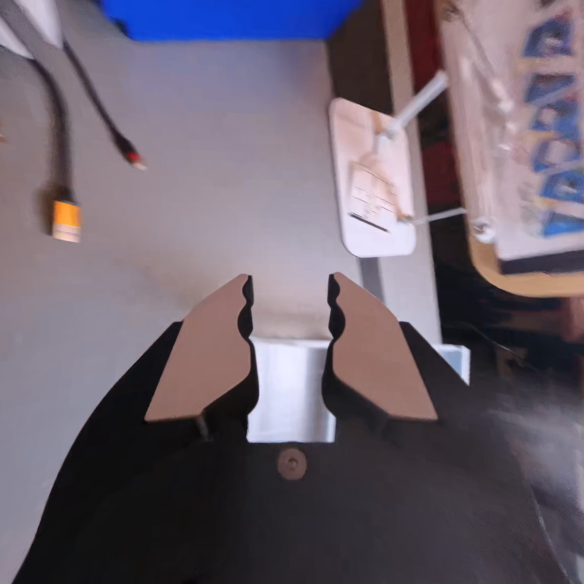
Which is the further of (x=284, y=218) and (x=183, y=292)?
(x=284, y=218)

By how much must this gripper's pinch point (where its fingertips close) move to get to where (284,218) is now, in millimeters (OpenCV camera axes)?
(-9, -85, 168)

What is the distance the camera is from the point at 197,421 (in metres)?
0.062

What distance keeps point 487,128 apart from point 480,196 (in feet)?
0.204

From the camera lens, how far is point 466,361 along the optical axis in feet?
1.111

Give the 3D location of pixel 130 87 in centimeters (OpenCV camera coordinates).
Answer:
(-15.1, -19.0, 22.8)

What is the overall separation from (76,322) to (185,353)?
196mm

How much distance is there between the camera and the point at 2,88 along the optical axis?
0.612 feet

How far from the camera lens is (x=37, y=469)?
0.195m

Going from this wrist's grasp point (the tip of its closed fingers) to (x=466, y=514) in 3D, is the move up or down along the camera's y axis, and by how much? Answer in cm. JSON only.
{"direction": "down", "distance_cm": 4.7}

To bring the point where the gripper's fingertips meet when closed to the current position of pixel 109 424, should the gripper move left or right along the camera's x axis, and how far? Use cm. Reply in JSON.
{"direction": "left", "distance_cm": 4.4}

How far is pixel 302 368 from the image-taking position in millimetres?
321

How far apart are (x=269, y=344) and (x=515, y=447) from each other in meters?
2.852

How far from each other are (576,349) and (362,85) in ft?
4.656

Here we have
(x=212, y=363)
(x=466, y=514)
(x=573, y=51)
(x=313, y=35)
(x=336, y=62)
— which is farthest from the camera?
(x=336, y=62)

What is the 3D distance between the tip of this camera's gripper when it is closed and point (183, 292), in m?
0.154

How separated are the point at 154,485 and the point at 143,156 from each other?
27.5 cm

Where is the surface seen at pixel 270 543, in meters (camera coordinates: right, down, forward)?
(-0.003, 0.041, 0.040)

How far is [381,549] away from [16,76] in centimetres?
34.4

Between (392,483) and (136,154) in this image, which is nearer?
(392,483)

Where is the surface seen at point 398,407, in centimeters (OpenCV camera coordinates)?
(2.8, 3.0, 6.4)

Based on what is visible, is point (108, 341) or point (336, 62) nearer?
point (108, 341)

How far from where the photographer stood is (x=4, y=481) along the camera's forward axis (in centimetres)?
18.6

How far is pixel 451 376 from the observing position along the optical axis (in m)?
0.072

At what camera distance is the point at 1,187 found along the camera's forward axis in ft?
0.611

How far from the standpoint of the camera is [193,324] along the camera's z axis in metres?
0.092

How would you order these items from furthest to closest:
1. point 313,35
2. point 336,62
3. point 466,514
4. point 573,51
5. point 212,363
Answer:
point 336,62, point 313,35, point 573,51, point 212,363, point 466,514
